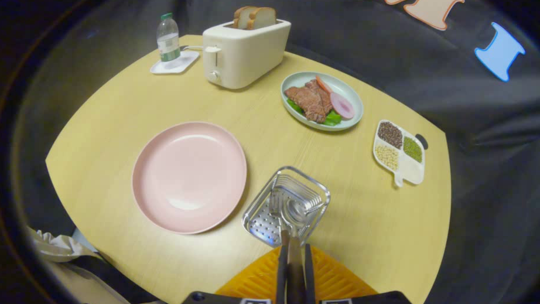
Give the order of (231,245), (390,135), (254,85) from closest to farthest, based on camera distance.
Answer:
(231,245) < (390,135) < (254,85)

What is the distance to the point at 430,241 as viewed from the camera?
27.3cm

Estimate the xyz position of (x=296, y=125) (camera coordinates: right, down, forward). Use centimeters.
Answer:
(5.3, -6.3, 39.4)

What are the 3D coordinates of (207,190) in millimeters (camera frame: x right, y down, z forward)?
(-106, 70, 302)

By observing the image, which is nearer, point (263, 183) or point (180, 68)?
point (263, 183)

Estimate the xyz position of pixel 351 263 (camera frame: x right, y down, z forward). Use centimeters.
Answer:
(13.6, 22.2, 25.6)

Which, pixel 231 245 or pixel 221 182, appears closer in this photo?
pixel 231 245

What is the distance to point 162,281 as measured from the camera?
0.717 feet

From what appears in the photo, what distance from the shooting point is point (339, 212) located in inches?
12.03

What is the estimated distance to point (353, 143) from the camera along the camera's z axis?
0.38 m

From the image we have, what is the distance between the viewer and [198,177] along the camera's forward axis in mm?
312

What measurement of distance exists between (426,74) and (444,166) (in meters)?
0.34

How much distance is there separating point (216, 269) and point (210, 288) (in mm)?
44

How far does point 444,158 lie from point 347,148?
0.36 m

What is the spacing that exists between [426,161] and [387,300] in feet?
1.62

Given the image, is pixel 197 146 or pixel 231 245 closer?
pixel 231 245

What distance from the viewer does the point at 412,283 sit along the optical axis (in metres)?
0.22

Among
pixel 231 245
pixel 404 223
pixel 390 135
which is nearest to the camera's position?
pixel 231 245

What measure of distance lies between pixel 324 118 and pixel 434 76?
452mm

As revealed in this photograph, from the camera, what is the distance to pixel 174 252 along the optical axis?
249 millimetres

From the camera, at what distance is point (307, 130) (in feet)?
1.28

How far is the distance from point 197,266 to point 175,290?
0.08 meters

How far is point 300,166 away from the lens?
347 millimetres
